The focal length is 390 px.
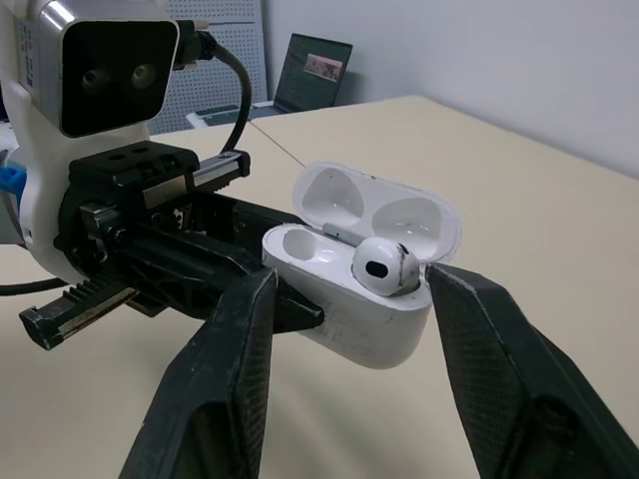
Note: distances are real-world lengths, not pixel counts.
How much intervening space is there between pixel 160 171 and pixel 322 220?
6.5 cm

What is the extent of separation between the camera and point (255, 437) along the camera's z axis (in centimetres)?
7.0

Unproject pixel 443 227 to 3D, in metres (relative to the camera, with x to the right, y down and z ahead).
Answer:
(0.035, -0.004, 0.112)

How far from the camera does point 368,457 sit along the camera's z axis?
8.49 inches

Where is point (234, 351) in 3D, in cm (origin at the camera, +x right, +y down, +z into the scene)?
(-1.5, 1.9, 6.5)

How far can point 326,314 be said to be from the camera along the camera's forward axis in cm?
11.0

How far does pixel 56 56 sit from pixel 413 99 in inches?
30.60

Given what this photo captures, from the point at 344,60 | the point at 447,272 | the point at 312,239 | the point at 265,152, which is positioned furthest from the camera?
the point at 344,60

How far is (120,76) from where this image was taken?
130 millimetres

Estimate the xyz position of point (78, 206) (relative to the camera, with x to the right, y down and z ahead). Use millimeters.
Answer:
(-87, -13, 139)

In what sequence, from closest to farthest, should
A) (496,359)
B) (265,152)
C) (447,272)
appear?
(496,359) < (447,272) < (265,152)

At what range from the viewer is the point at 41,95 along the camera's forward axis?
4.73 inches

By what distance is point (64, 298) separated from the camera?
12.5cm

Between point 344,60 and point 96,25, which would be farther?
point 344,60

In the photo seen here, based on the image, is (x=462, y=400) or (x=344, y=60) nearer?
(x=462, y=400)

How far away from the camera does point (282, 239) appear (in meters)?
0.12

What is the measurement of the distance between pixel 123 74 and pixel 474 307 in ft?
0.43

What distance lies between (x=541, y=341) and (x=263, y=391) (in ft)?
0.17

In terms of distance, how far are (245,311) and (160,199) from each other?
9.0cm

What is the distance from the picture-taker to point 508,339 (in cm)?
6.5

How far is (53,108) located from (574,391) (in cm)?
15.3

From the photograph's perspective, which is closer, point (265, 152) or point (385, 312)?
point (385, 312)

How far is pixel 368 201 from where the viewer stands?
12.2 cm
